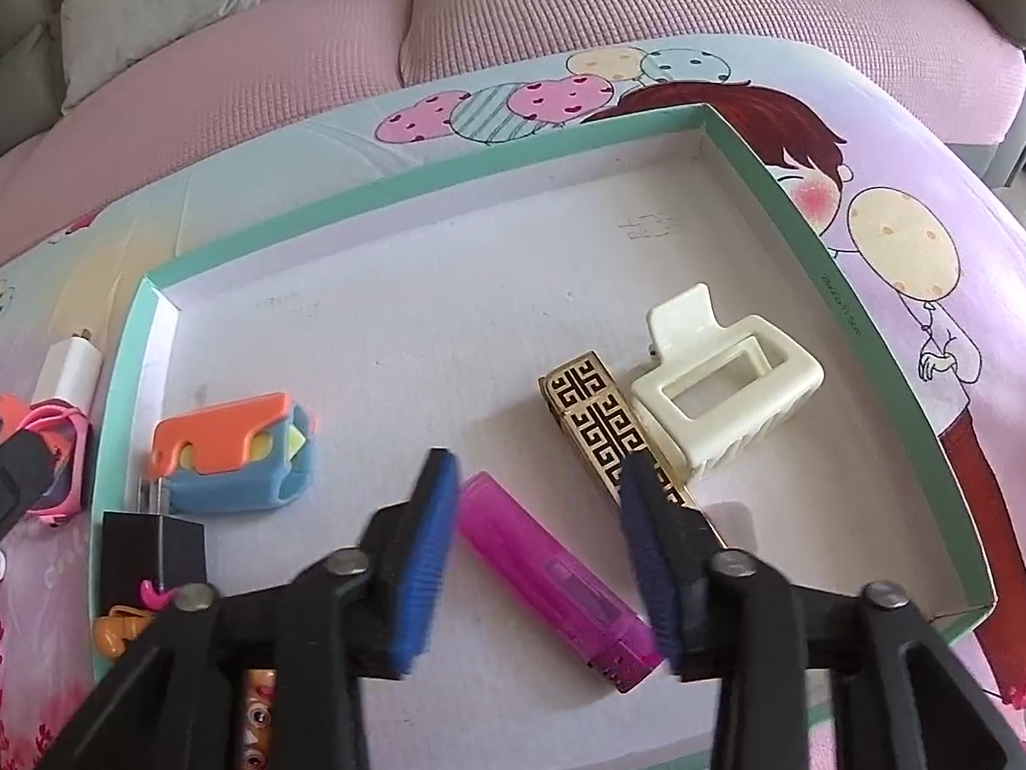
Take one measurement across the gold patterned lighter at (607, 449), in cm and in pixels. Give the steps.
Physical size ≈ 1.9 cm
Opposite edges: (587, 463), (639, 429)
Size in the image = √((639 - 587)² + (463 - 429)²) = 62 px
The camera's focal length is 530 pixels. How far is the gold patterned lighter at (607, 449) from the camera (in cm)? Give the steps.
Distance = focal length × physical size / size in the image = 530 × 1.9 / 62 = 16.2 cm
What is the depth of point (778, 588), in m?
0.069
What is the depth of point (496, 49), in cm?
39.5
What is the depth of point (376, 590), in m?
0.074
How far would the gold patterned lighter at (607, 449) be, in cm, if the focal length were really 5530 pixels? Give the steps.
Distance = focal length × physical size / size in the image = 5530 × 1.9 / 62 = 169.5 cm
